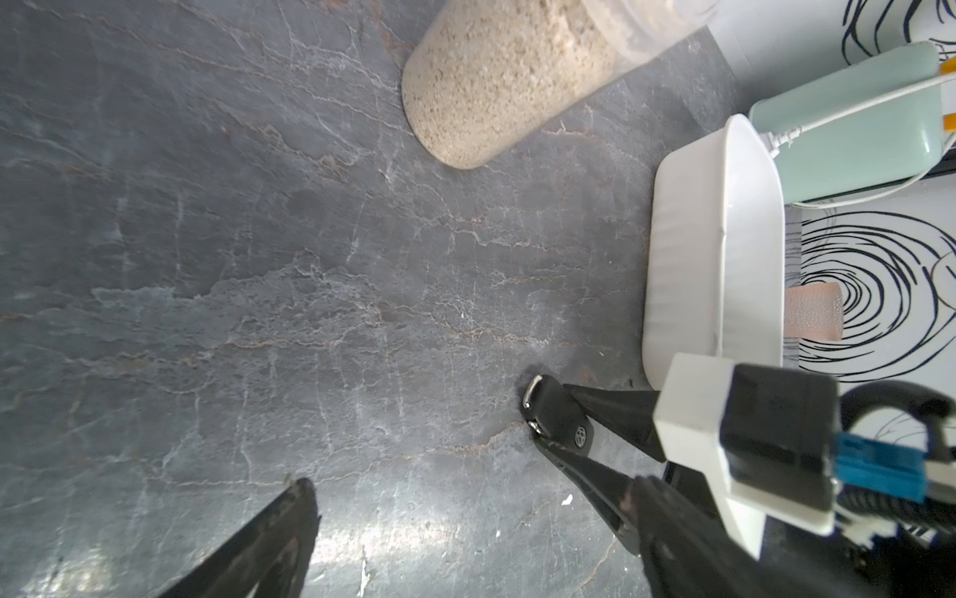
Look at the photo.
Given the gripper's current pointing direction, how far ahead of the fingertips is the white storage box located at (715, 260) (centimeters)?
18.0 cm
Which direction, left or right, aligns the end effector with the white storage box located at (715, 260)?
Right
